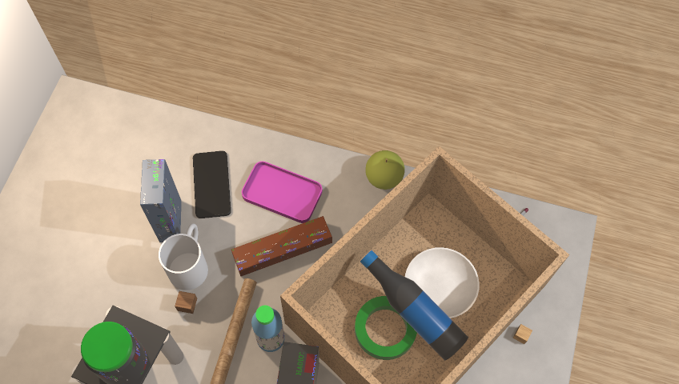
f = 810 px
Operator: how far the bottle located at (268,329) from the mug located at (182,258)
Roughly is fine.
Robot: The straight-line distance between the bottle located at (268,329) and the mug located at (182,258) is 0.3 m.
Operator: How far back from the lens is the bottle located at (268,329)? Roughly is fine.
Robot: The camera is separated from the bottle located at (268,329) by 1.4 m.
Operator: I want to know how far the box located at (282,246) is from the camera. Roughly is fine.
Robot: As far as I can tell, the box located at (282,246) is 1.5 m from the camera.
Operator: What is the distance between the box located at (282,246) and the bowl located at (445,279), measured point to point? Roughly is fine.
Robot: Straight-line distance, the box located at (282,246) to the bowl located at (445,279): 0.3 m.
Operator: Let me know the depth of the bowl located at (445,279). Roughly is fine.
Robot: Measured from the camera, the bowl located at (445,279) is 1.5 m away.
